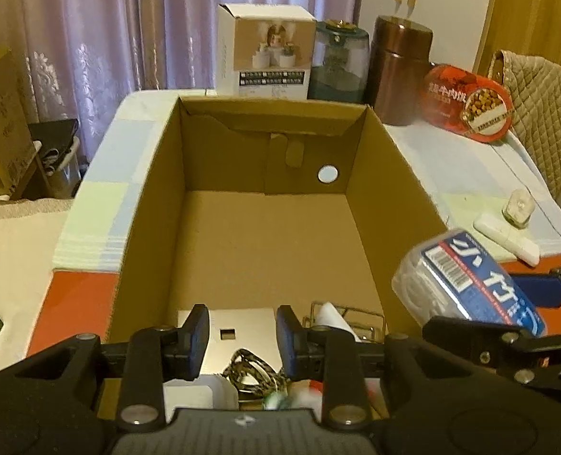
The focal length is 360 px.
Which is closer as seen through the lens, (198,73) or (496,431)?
(496,431)

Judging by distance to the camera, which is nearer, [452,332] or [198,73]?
[452,332]

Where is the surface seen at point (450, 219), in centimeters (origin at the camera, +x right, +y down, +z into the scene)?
(23.2, -1.0, 44.6)

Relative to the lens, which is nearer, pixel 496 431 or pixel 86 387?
pixel 496 431

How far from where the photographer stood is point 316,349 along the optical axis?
0.106m

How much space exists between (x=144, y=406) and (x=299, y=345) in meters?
0.059

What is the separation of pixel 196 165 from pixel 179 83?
1.152 metres

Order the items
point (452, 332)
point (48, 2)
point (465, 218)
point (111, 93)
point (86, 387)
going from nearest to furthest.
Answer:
point (86, 387) < point (452, 332) < point (465, 218) < point (48, 2) < point (111, 93)

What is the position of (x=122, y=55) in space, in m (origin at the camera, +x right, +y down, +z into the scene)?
(-0.645, -0.727, 1.264)

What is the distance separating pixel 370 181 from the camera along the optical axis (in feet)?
1.220

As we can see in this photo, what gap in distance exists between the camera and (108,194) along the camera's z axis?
1.336ft

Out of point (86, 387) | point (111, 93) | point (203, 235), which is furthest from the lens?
point (111, 93)

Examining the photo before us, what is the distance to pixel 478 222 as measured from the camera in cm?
43.5

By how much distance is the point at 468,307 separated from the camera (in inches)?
5.58

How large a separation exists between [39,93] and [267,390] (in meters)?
1.661

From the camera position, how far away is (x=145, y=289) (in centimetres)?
22.4

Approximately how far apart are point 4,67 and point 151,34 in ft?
2.021

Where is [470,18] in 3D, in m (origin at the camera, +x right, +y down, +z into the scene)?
(0.460, -0.484, 0.645)

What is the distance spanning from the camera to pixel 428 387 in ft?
0.220

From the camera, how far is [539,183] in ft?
1.816

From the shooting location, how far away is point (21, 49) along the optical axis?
3.579 feet

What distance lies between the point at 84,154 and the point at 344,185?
4.937 feet

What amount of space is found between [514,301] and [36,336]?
36.7 cm
